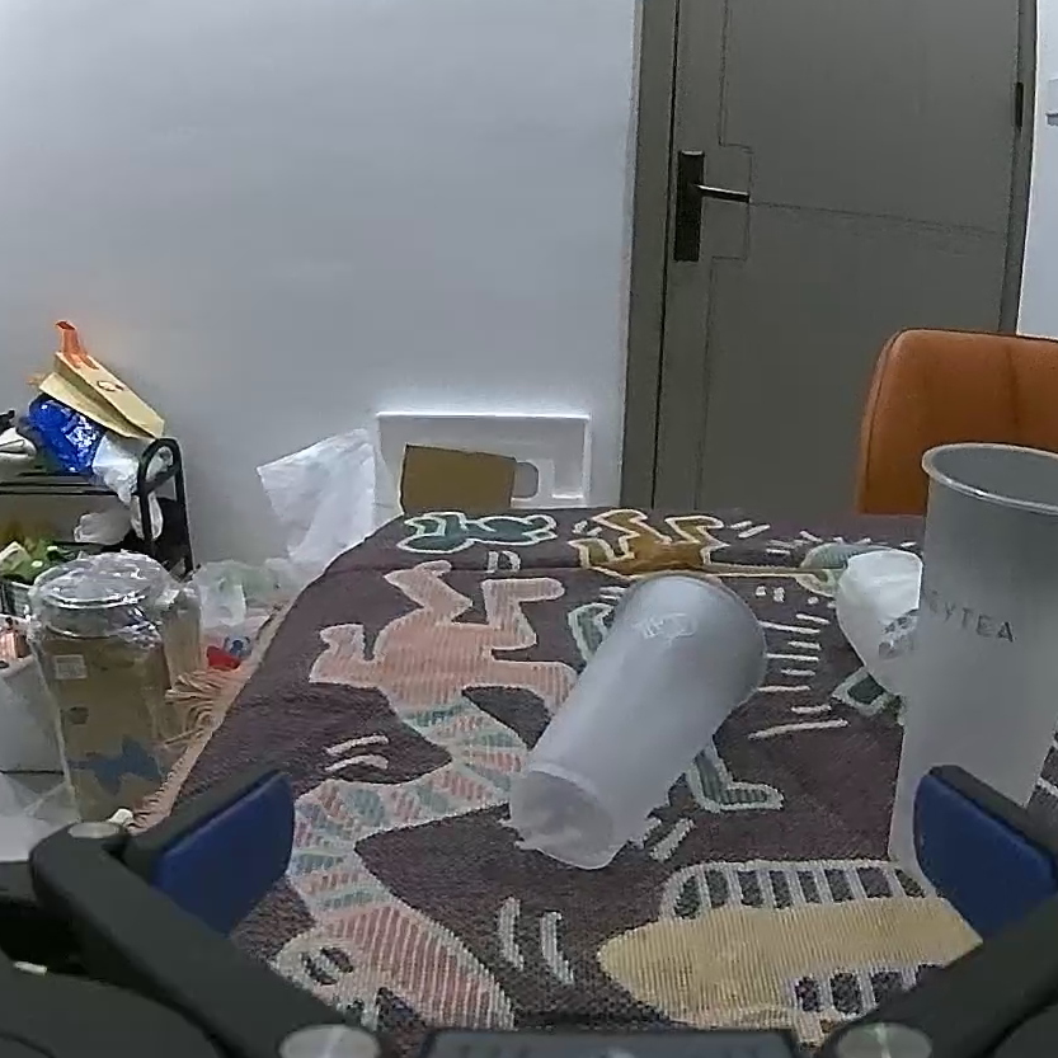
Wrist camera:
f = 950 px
Measured across, the frosted plastic cup at x=677, y=661 comes to six centimetres.
Along the camera's viewing axis, the frosted plastic cup at x=677, y=661 is forty-three centimetres out.
